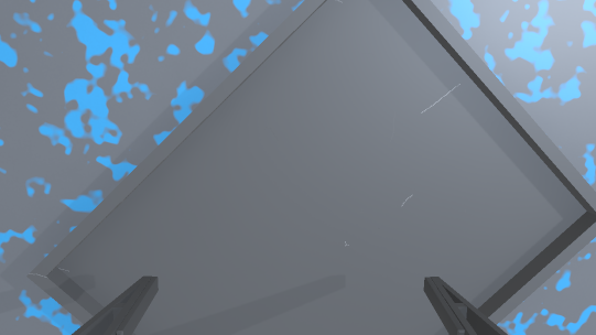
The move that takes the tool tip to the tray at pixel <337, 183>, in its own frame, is 1.8 centimetres to the right, 3.0 centimetres up and 2.1 centimetres forward.
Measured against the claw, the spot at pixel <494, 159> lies right.
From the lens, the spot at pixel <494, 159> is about 16.0 centimetres away.
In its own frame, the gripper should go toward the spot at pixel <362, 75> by 2.7 centimetres to the right and 7.1 centimetres up.
